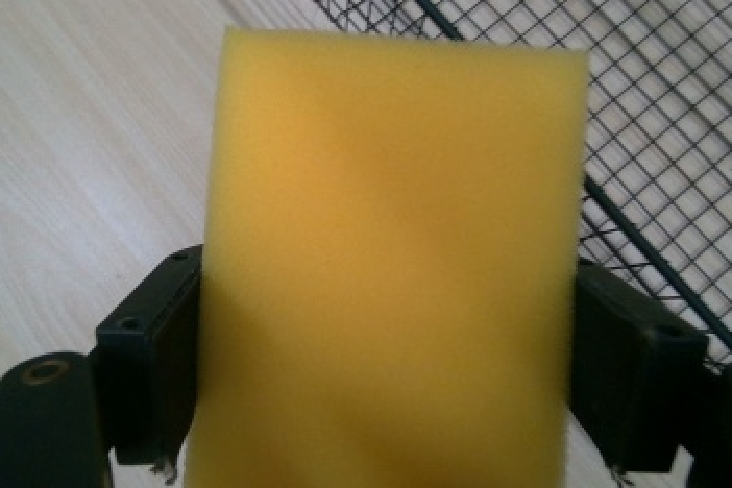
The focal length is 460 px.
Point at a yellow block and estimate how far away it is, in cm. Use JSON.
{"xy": [395, 182], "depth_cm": 7.9}
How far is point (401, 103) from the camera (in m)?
0.079
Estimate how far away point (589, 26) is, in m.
0.218
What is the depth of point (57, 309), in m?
0.211
